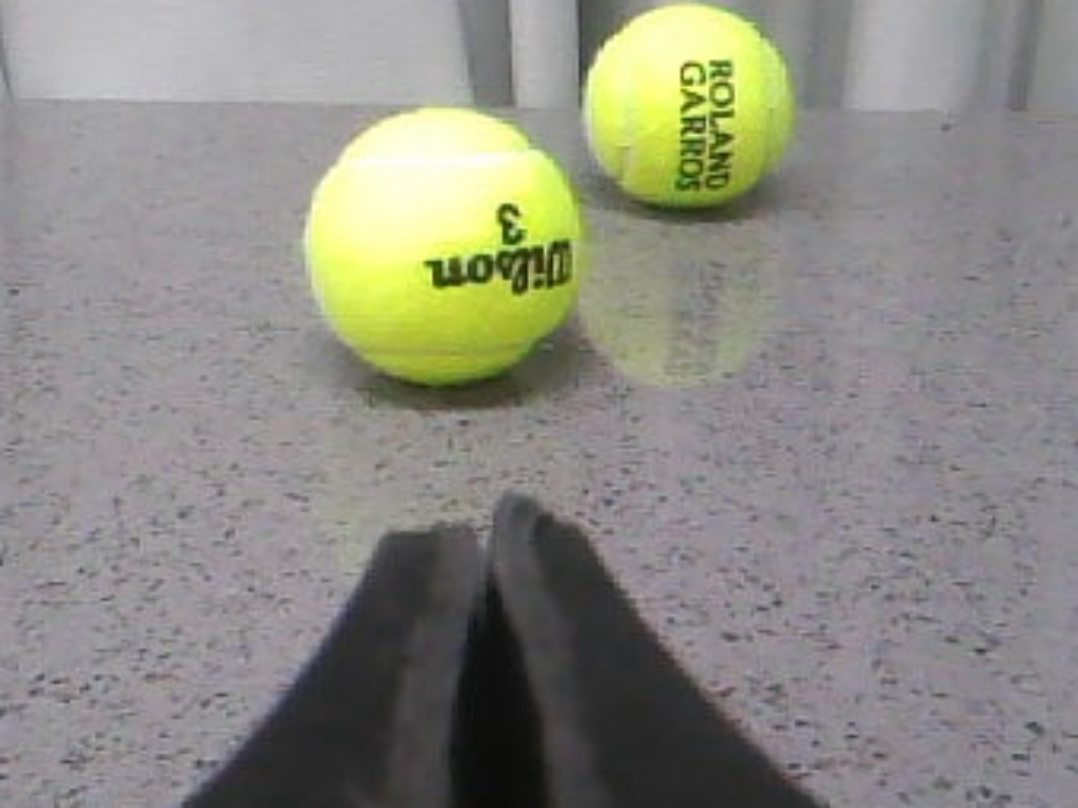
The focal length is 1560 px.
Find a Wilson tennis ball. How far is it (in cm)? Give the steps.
Pixel: (446, 227)
Endpoints: (345, 342), (536, 151)
Size in pixels = sqrt((536 - 345)^2 + (342 - 151)^2) = 270 px
Physical size ≈ 6.5 cm
Distance = focal length * physical size / size in pixels = 1560 * 6.5 / 270 = 37.6 cm
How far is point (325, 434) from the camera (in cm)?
36.7
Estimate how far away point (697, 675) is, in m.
0.275
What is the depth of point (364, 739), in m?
0.085
